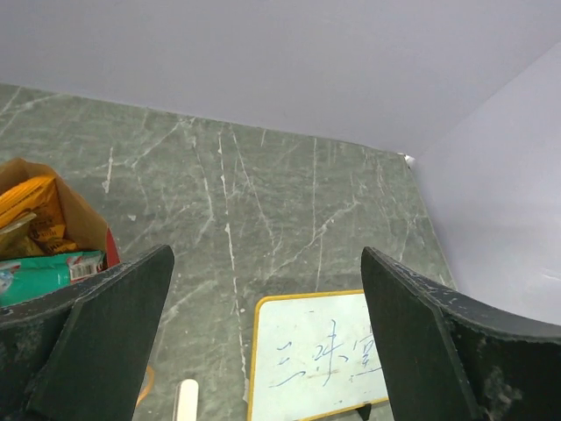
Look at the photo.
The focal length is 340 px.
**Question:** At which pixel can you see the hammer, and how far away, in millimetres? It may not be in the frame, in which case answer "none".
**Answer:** none

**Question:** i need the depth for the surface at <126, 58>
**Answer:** Approximately 639 mm.

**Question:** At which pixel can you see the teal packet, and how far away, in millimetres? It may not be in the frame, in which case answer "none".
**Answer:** <44, 273>, 396 mm

